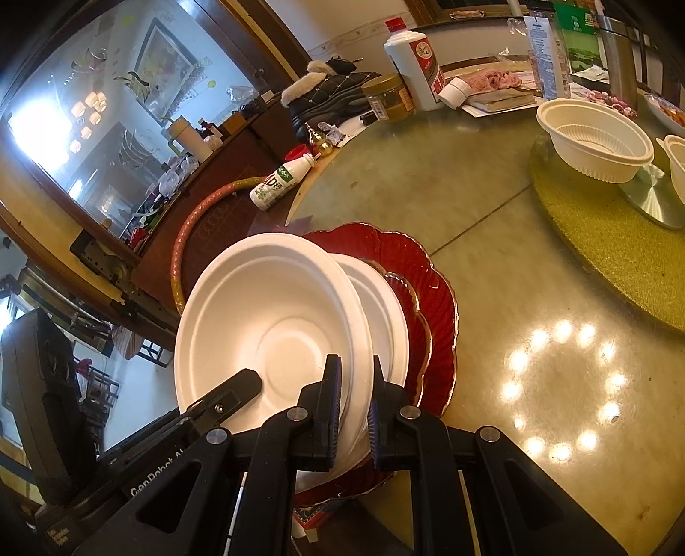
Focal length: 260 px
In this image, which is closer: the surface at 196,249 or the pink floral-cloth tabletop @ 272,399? There isn't a pink floral-cloth tabletop in this view.
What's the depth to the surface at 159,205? The scene depth at the surface at 159,205 is 86.7cm.
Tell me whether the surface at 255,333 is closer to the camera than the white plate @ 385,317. No.
